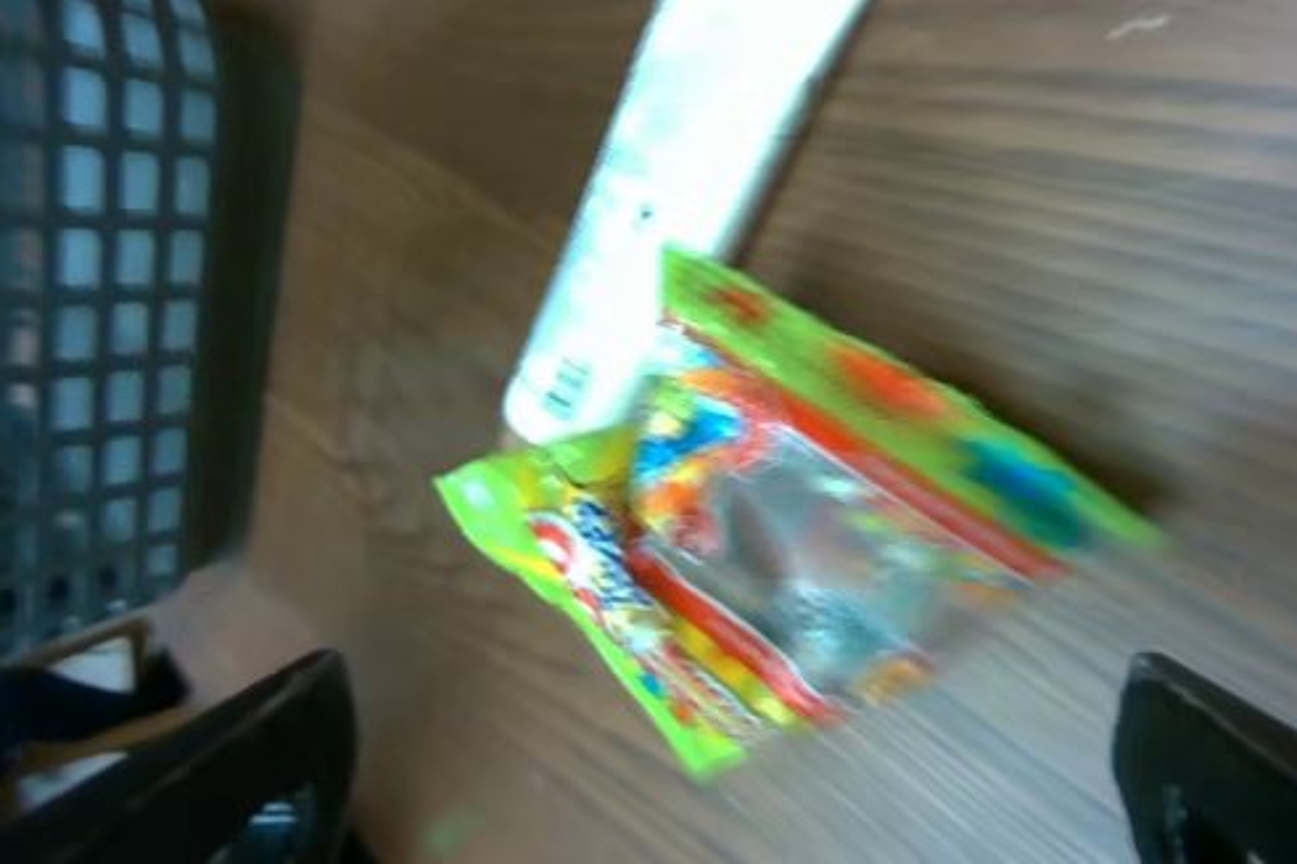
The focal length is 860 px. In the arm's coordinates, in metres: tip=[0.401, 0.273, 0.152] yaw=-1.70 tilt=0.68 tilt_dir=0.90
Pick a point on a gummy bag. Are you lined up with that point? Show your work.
Gummy bag: at (820, 535)
Going straight down, the gripper lands at: (1060, 483)
Gap right in the picture: about -0.055 m
Gap up in the picture: about -0.017 m
Picture right, in the arm's axes = (cos(yaw), sin(yaw)) = (cos(-1.70), sin(-1.70)) = (-0.129, -0.992)
Picture up, in the arm's axes = (-sin(yaw), cos(yaw)) = (0.992, -0.129)
Move = gap right * picture right + gap up * picture up = -0.055 * (-0.129, -0.992) + (-0.017) * (0.992, -0.129) = (-0.010, 0.057) m
Target = tip + move = (0.401, 0.273) + (-0.010, 0.057) = (0.391, 0.330) m
Length of the move = sqrt((-0.010)^2 + 0.057^2) = 0.058 m
Lined up (within 0.02 m)? 0.058 >= 0.02, so no
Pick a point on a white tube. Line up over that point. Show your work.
White tube: at (701, 154)
Going straight down, the gripper lands at: (1060, 483)
Gap right in the picture: about -0.108 m
Gap up in the picture: about 0.088 m
Picture right, in the arm's axes = (cos(yaw), sin(yaw)) = (cos(-1.70), sin(-1.70)) = (-0.129, -0.992)
Picture up, in the arm's axes = (-sin(yaw), cos(yaw)) = (0.992, -0.129)
Move = gap right * picture right + gap up * picture up = -0.108 * (-0.129, -0.992) + 0.088 * (0.992, -0.129) = (0.101, 0.096) m
Target = tip + move = (0.401, 0.273) + (0.101, 0.096) = (0.502, 0.369) m
Length of the move = sqrt(0.101^2 + 0.096^2) = 0.139 m
Lined up before moving (within 0.02 m)? 0.139 >= 0.02, so no
